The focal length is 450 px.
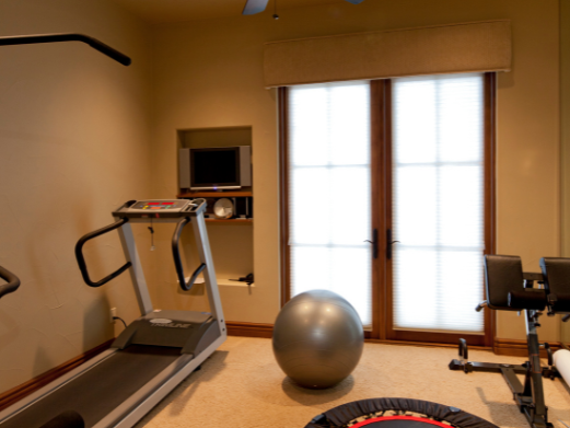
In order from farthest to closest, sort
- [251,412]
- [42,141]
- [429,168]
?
[429,168] → [42,141] → [251,412]

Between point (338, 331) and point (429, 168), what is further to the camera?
point (429, 168)

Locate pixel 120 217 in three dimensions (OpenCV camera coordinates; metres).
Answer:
(-1.31, 0.03, 3.68)

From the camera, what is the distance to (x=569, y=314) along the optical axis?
107 inches

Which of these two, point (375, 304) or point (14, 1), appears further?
point (375, 304)

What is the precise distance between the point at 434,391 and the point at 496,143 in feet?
7.13

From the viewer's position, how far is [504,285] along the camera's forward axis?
292 centimetres

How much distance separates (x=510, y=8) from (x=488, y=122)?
37.9 inches

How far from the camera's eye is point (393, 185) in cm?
413

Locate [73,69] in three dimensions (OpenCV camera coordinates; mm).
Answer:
(-1666, -1140, 3735)

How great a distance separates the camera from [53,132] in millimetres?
3516

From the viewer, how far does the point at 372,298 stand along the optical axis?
419cm

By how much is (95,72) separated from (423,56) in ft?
9.30

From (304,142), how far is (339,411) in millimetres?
2735

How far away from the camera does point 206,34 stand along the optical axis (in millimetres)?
4647

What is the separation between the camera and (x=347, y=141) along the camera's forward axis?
4.26m

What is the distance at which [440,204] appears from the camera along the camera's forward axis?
3999mm

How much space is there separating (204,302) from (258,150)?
166 cm

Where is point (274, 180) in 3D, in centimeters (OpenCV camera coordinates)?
(-10, -33, 442)

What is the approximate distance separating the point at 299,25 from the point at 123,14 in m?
1.65

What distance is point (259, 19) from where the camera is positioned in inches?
177

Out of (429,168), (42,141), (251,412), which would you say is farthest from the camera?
(429,168)

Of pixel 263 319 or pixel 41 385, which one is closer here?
pixel 41 385
